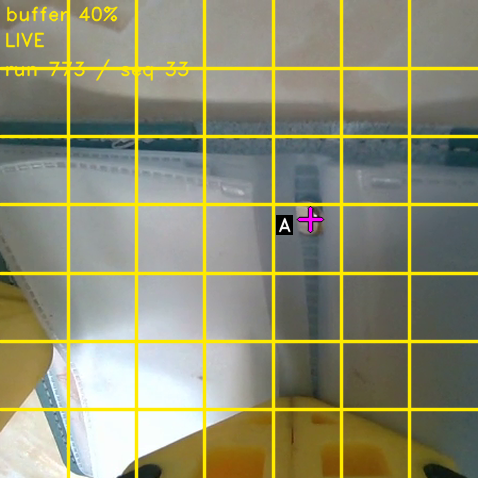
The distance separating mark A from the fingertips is 0.048 metres.
